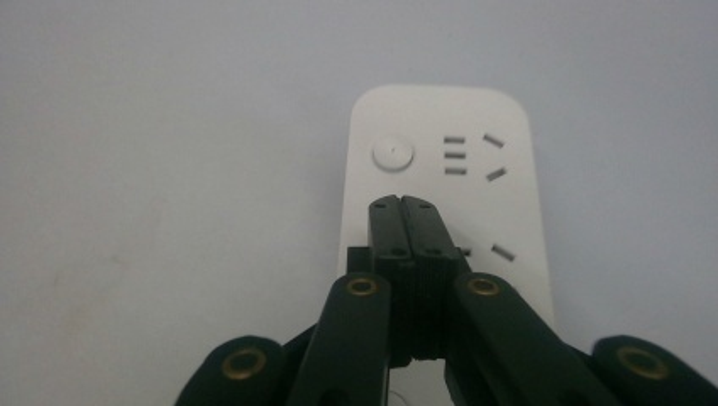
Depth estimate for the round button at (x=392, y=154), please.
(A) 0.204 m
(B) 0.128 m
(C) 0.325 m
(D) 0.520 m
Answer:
(B)
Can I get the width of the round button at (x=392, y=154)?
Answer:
0.013 m
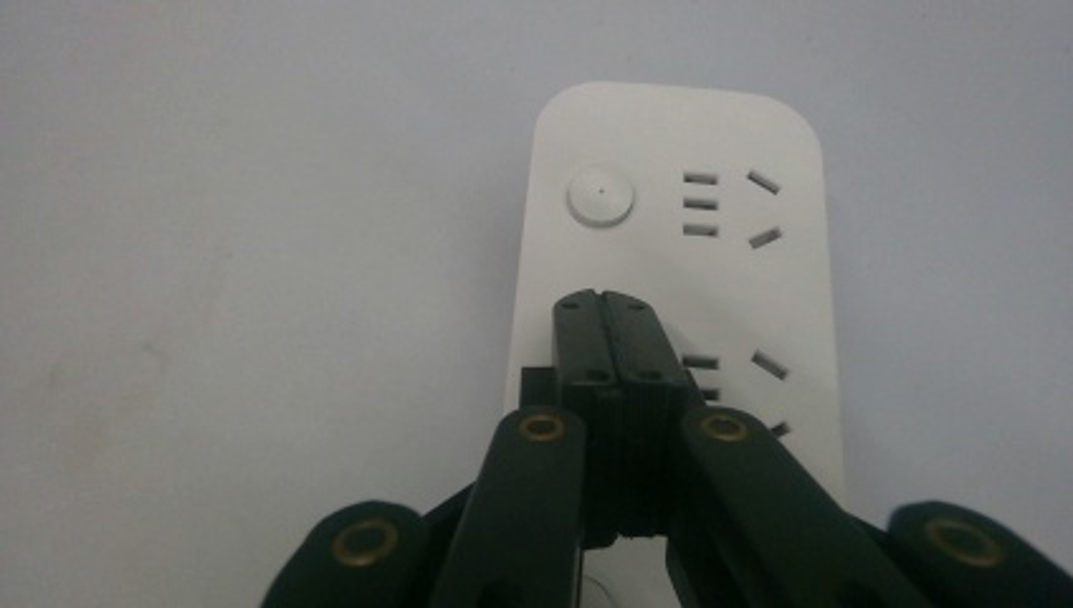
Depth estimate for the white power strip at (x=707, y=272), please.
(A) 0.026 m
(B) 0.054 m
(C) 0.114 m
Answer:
(C)
